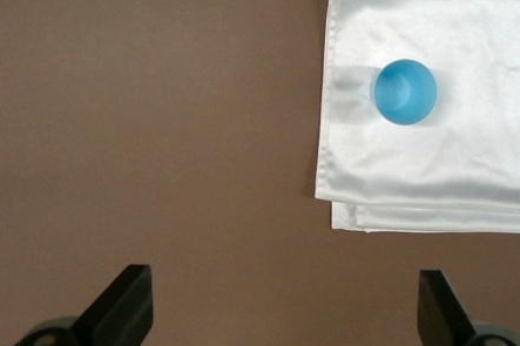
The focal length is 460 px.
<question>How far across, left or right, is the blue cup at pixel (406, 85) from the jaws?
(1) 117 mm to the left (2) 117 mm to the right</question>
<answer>2</answer>
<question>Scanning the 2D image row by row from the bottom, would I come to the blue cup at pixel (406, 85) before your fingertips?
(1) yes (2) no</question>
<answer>2</answer>
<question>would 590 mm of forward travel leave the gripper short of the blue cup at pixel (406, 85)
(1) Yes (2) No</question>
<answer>2</answer>
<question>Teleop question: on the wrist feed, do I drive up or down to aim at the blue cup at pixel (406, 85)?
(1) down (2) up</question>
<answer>2</answer>
